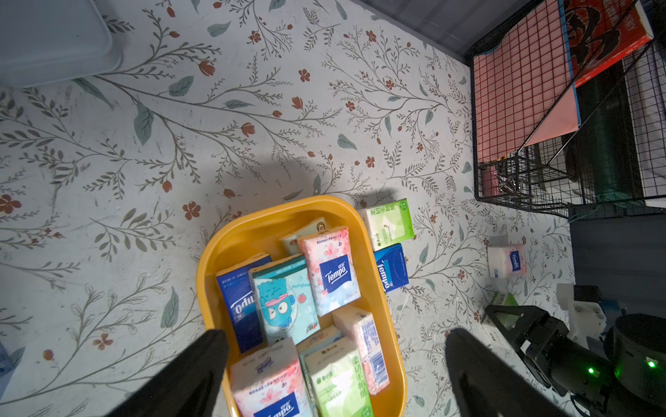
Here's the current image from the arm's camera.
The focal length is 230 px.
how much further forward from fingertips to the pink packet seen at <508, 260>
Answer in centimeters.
26.2 cm in the pointing direction.

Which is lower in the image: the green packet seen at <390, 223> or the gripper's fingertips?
The gripper's fingertips are lower in the image.

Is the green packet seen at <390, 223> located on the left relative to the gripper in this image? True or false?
false

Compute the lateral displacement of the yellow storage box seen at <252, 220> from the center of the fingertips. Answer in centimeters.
Just about 6.9 cm left.

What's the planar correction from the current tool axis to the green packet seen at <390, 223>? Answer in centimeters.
Aligning the claw with the green packet seen at <390, 223> in the gripper frame takes 7.6 cm right and 6.6 cm down.

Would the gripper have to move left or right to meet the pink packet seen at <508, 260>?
From what I can see, right.

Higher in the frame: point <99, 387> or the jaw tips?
The jaw tips are higher in the frame.

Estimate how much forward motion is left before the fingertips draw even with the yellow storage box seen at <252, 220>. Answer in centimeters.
The yellow storage box seen at <252, 220> is 11.3 cm ahead.

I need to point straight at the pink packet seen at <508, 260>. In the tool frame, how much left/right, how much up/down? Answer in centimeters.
The sideways and vertical offset from the gripper's axis to the pink packet seen at <508, 260> is 30.6 cm right and 17.1 cm down.

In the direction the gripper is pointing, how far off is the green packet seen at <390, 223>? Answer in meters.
Around 0.201 m forward.

